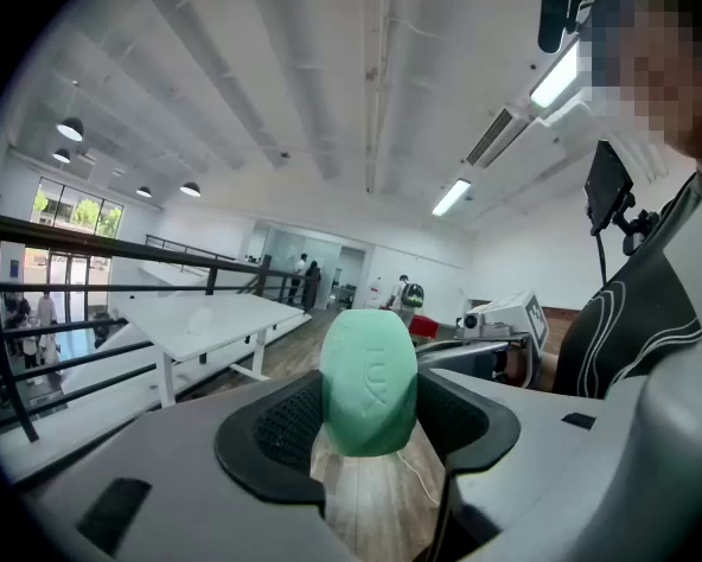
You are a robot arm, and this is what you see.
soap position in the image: (368, 380)
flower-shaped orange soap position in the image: Not in view.
